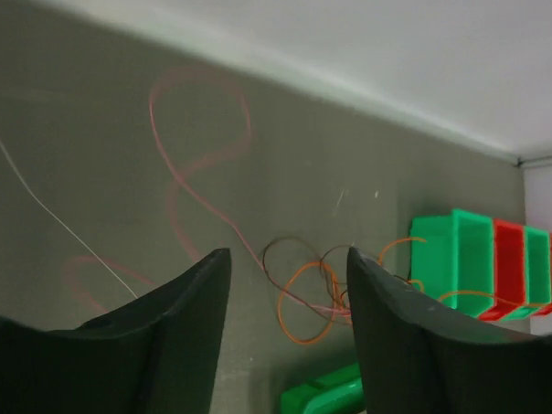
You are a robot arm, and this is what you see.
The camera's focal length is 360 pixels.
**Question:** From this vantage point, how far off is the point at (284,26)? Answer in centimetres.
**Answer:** 39.2

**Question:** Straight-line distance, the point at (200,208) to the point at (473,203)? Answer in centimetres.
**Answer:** 57.3

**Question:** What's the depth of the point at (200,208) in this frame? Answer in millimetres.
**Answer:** 376

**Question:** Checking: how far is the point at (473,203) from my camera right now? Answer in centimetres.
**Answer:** 69.9

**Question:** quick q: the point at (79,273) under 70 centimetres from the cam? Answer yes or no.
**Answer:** Yes

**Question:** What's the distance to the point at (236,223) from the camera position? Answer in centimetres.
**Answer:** 39.9

